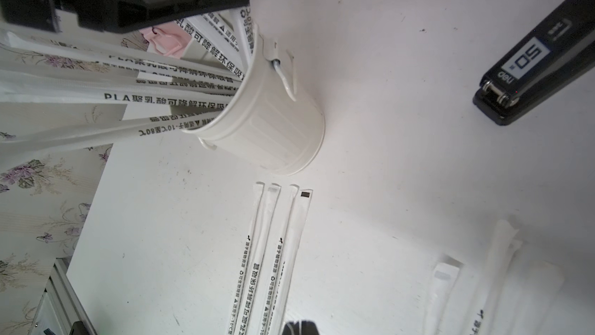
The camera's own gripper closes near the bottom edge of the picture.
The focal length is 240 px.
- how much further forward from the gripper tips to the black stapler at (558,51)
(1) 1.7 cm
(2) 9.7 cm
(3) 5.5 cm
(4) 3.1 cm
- 2
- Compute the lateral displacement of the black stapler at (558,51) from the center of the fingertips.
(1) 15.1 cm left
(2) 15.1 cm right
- 2
